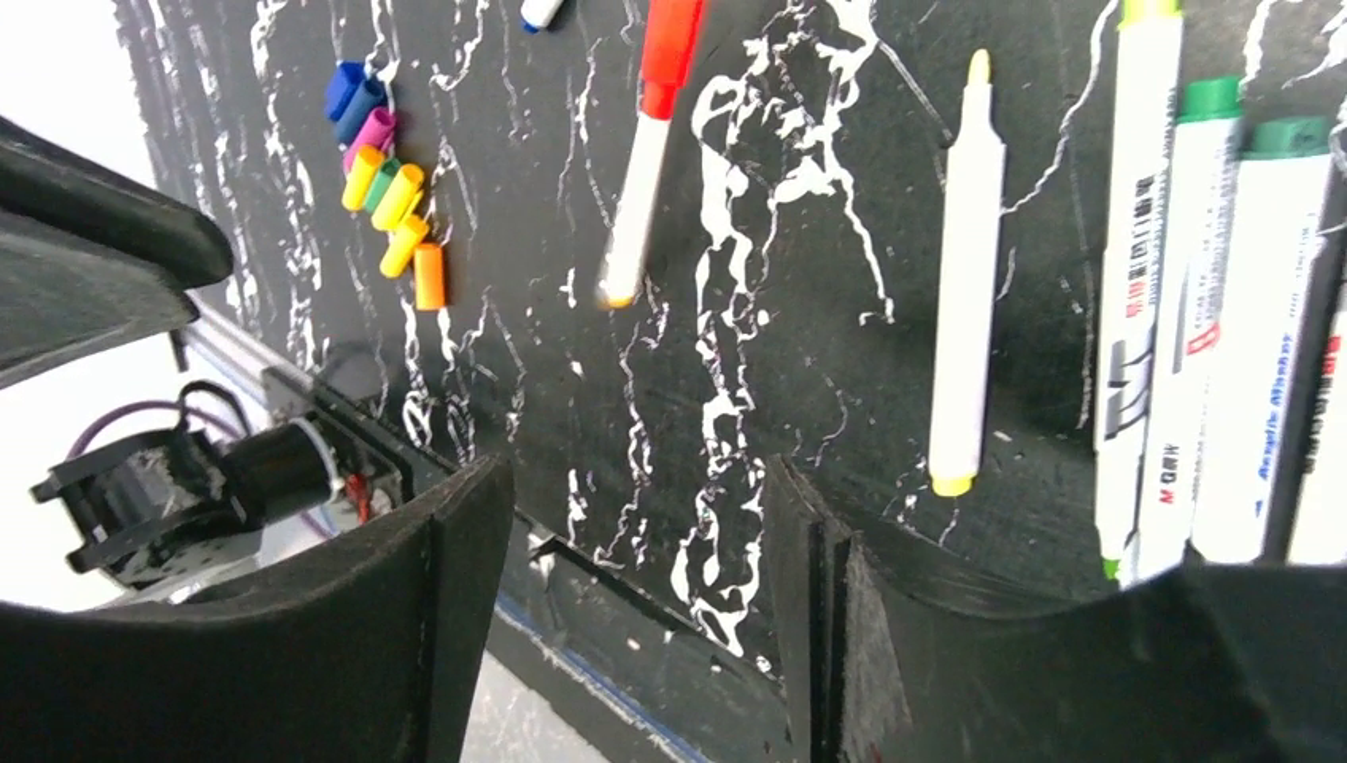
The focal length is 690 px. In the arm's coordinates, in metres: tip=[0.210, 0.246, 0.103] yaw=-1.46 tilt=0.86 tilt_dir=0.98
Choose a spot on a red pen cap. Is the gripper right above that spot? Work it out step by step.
Red pen cap: pixel (680, 35)
Spot straight below the gripper: (832, 367)
Offset right in the image ≈ -0.043 m
Offset up in the image ≈ 0.093 m
Image right, in the arm's axes = (cos(yaw), sin(yaw)) = (cos(-1.46), sin(-1.46)) = (0.111, -0.994)
Image up, in the arm's axes = (-sin(yaw), cos(yaw)) = (0.994, 0.111)
Move = offset right · image right + offset up · image up = -0.043 · (0.111, -0.994) + 0.093 · (0.994, 0.111) = (0.088, 0.053) m
Goal = tip + move = (0.210, 0.246) + (0.088, 0.053) = (0.298, 0.299) m
Length of the move = √(0.088² + 0.053²) = 0.103 m
Lined up (within 0.02 m)? 0.103 ≥ 0.02, so no
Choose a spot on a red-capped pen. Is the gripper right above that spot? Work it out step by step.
Red-capped pen: pixel (632, 239)
Spot straight below the gripper: (832, 367)
Offset right in the image ≈ -0.073 m
Offset up in the image ≈ 0.033 m
Image right, in the arm's axes = (cos(yaw), sin(yaw)) = (cos(-1.46), sin(-1.46)) = (0.111, -0.994)
Image up, in the arm's axes = (-sin(yaw), cos(yaw)) = (0.994, 0.111)
Move = offset right · image right + offset up · image up = -0.073 · (0.111, -0.994) + 0.033 · (0.994, 0.111) = (0.025, 0.076) m
Goal = tip + move = (0.210, 0.246) + (0.025, 0.076) = (0.235, 0.322) m
Length of the move = √(0.025² + 0.076²) = 0.080 m
Lined up (within 0.02 m)? 0.080 ≥ 0.02, so no
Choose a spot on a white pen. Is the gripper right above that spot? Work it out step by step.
White pen: pixel (1289, 162)
Spot straight below the gripper: (832, 367)
Offset right in the image ≈ 0.093 m
Offset up in the image ≈ 0.064 m
Image right, in the arm's axes = (cos(yaw), sin(yaw)) = (cos(-1.46), sin(-1.46)) = (0.111, -0.994)
Image up, in the arm's axes = (-sin(yaw), cos(yaw)) = (0.994, 0.111)
Move = offset right · image right + offset up · image up = 0.093 · (0.111, -0.994) + 0.064 · (0.994, 0.111) = (0.074, -0.085) m
Goal = tip + move = (0.210, 0.246) + (0.074, -0.085) = (0.284, 0.161) m
Length of the move = √(0.074² + (-0.085)²) = 0.113 m
Lined up (within 0.02 m)? 0.113 ≥ 0.02, so no
